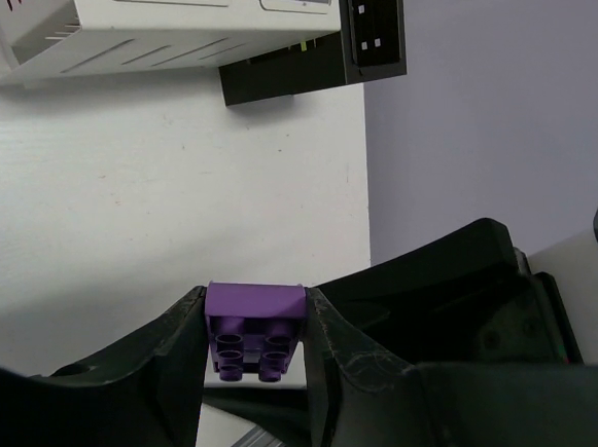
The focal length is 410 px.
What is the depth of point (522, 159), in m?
0.514
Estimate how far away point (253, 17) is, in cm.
21.5
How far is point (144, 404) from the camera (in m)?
0.072
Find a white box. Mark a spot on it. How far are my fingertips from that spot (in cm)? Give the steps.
Where the fingertips would meet: pixel (256, 296), depth: about 14.9 cm
White box: pixel (186, 36), depth: about 20.2 cm
Ahead = object depth - fingertip depth = 20.2 - 14.9 = 5.3 cm
Right of the fingertips: about -3.7 cm
Down from the fingertips: about -12.5 cm
Total distance = sqrt(ahead^2 + right^2 + down^2) = sqrt(5.3^2 + (-3.7)^2 + (-12.5)^2) = 14.1 cm
